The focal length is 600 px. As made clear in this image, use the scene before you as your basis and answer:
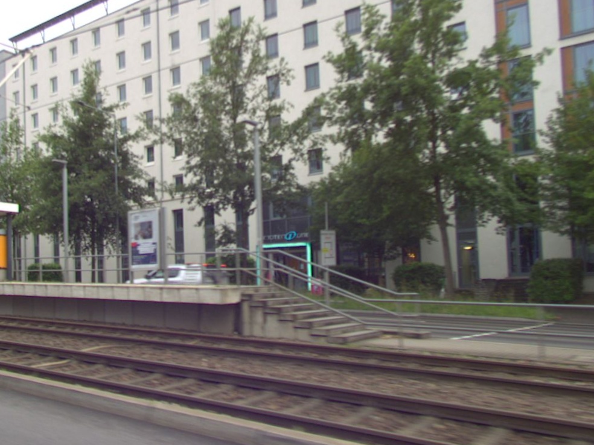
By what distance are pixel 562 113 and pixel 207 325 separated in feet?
67.7

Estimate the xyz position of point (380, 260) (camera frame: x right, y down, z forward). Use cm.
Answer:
(478, 223, 3717)

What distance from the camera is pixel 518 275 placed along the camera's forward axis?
33262 millimetres

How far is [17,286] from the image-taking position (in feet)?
57.9

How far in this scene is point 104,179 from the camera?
35.8 meters

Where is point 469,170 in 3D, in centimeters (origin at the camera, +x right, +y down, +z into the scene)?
(574, -168, 2215)

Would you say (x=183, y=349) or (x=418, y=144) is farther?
(x=418, y=144)

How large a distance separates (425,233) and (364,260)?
28.9 ft

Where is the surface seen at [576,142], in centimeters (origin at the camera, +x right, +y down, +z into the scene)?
(1119, -311, 2745)

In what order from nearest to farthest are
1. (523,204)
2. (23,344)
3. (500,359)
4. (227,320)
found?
1. (500,359)
2. (23,344)
3. (227,320)
4. (523,204)

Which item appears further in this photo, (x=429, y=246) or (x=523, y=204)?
(x=429, y=246)

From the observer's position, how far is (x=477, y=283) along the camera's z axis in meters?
34.2

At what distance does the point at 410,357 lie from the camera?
10414mm

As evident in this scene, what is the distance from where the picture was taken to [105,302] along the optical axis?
16.4 meters

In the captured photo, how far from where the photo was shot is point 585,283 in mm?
31602

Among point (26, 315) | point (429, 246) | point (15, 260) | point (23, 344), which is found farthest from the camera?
point (429, 246)

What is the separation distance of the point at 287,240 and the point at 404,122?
53.2 ft

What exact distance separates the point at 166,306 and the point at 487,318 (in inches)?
503

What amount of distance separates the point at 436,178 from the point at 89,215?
24125 millimetres

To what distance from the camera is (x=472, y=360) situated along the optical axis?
390 inches

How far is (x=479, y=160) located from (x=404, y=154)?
5.24 metres

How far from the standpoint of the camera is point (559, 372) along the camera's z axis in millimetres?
9343

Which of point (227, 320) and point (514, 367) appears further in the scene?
point (227, 320)
